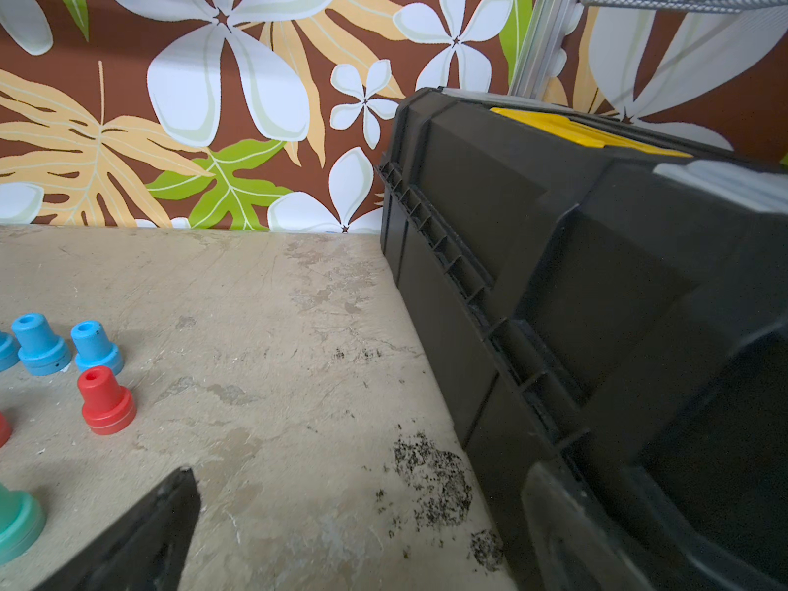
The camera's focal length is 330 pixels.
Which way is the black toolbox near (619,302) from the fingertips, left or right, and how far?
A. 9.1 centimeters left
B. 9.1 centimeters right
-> B
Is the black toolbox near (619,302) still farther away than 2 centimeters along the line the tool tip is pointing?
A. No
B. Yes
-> B
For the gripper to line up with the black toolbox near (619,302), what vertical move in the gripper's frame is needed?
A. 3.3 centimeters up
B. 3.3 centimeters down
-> A
